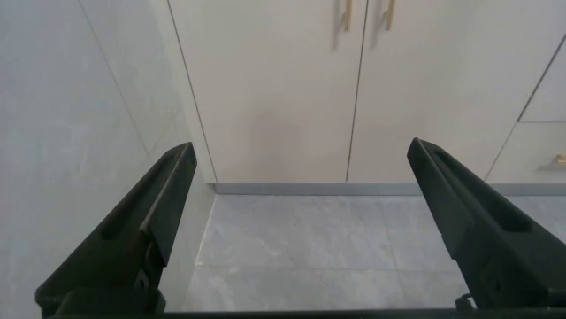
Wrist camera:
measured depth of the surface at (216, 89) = 0.719 meters.
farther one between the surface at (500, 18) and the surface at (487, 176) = The surface at (487, 176).
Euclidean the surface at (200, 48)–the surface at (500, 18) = 0.640 meters.
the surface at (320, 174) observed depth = 0.882 meters.
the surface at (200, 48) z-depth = 0.657 meters.
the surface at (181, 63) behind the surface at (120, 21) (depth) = 0.173 meters.
